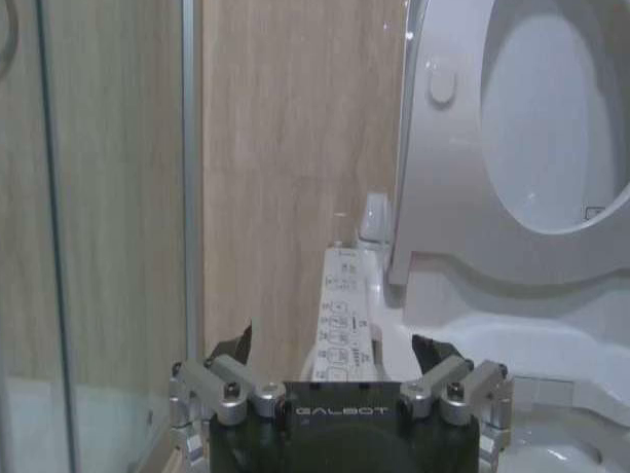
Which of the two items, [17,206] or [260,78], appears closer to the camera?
[17,206]

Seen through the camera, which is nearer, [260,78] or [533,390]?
[533,390]

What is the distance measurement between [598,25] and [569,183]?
0.169 metres

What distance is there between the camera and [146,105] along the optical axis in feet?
1.925

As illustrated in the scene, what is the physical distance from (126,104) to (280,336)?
447 mm

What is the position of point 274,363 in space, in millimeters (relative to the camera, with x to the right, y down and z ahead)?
(-93, 214, 745)

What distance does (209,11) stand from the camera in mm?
717

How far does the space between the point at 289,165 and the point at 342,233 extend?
0.536 feet

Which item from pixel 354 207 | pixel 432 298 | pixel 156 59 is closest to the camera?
pixel 432 298

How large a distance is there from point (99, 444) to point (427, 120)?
1.860 ft

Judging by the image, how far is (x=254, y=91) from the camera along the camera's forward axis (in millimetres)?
726

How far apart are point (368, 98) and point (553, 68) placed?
341mm

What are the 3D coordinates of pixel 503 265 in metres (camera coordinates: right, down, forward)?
(0.241, 0.028, 0.421)

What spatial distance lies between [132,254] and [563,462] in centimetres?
64.4

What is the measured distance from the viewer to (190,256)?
69.9 centimetres

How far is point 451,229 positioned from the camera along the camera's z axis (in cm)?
41.3

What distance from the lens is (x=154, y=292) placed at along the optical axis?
626mm

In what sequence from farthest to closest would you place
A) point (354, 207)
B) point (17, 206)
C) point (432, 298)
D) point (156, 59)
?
point (354, 207)
point (156, 59)
point (432, 298)
point (17, 206)

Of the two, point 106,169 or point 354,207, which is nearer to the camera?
point 106,169

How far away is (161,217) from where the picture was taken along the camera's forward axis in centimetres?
63.9

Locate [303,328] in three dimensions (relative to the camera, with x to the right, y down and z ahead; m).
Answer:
(-0.028, 0.154, 0.742)

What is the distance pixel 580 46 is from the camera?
1.518 ft

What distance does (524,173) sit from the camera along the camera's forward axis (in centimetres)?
46.8
